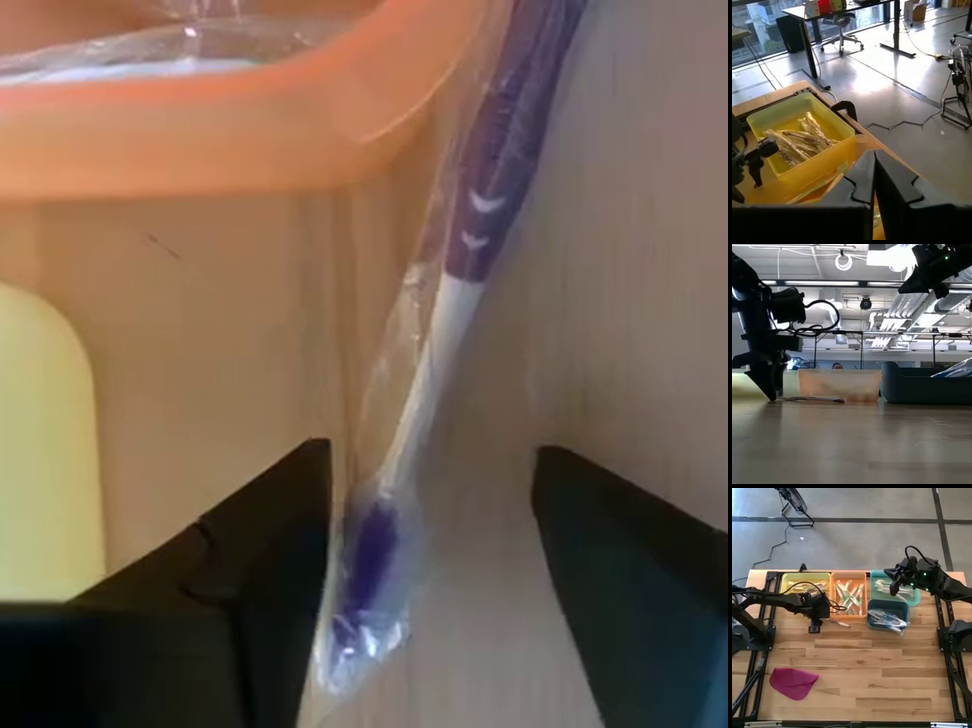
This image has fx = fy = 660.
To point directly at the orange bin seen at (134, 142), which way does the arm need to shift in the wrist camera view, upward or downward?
It has to go up to point at the orange bin seen at (134, 142).

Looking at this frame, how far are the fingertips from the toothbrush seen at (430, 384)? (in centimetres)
Distance is 1.9 centimeters.

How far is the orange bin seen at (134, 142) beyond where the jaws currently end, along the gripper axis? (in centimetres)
Close to 0.6 centimeters.

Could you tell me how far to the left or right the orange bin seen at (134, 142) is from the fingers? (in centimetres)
Close to 4.7 centimeters left.

